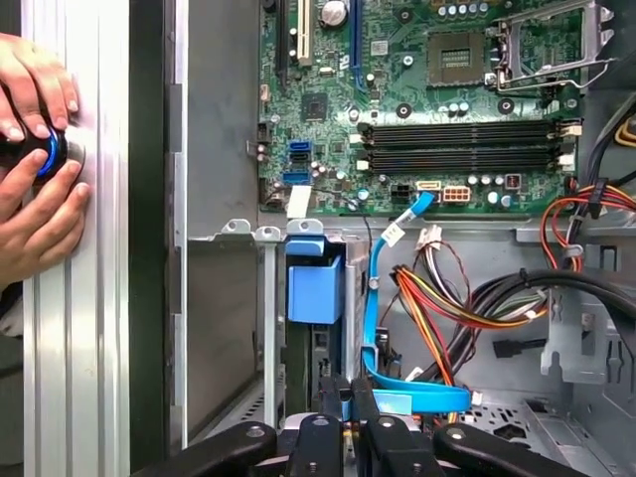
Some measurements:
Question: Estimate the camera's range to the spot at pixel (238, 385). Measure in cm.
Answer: approx. 29.6 cm

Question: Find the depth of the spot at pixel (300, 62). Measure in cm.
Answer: approx. 31.6 cm

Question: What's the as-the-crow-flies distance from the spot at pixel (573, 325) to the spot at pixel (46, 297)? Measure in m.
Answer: approx. 0.473 m

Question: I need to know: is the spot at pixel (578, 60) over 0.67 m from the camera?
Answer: no

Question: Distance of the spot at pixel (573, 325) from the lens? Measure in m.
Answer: approx. 0.246 m

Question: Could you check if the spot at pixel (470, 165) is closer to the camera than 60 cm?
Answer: yes

